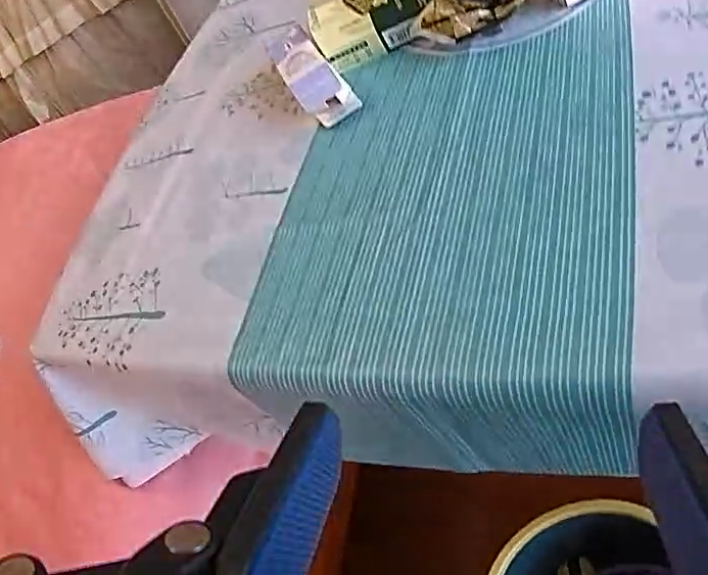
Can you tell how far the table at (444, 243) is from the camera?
0.344 meters.

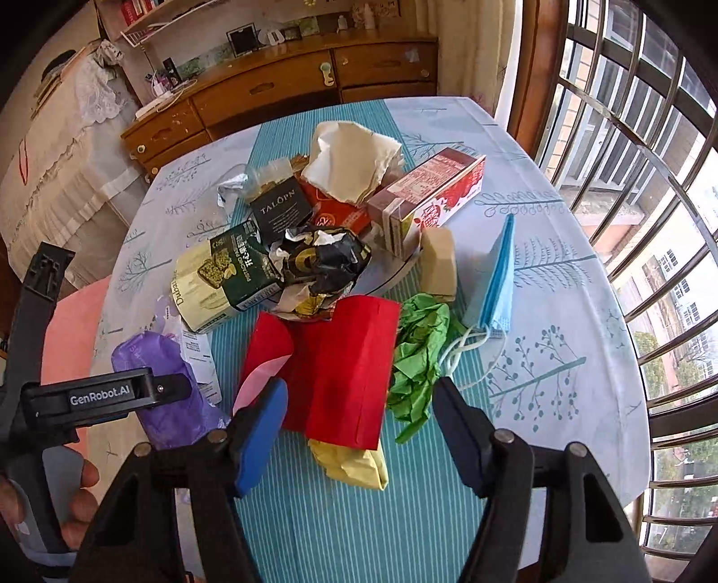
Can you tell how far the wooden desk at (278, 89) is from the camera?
0.650 meters.

